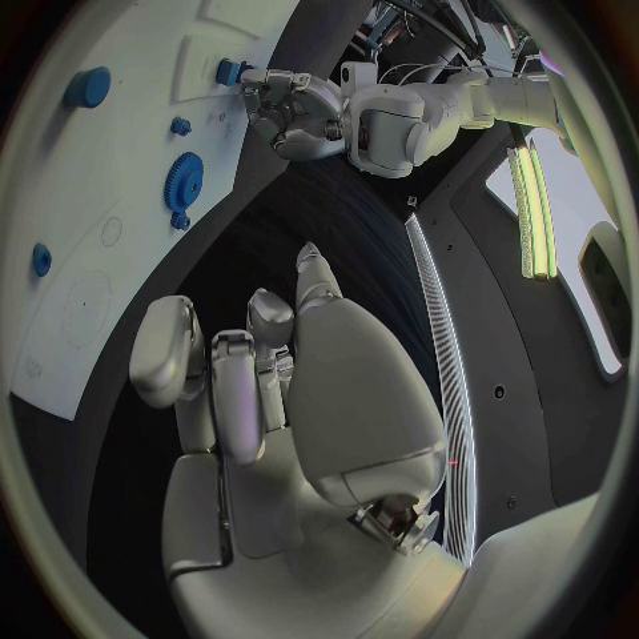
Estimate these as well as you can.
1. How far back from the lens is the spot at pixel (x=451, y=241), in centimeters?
170.3 centimeters
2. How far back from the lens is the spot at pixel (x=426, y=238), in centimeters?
211.0 centimeters
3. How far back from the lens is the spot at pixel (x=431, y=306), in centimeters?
170.8 centimeters
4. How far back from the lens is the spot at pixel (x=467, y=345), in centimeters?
122.7 centimeters
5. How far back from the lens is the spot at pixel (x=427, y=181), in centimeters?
219.6 centimeters
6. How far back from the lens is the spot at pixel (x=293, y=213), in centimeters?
101.7 centimeters
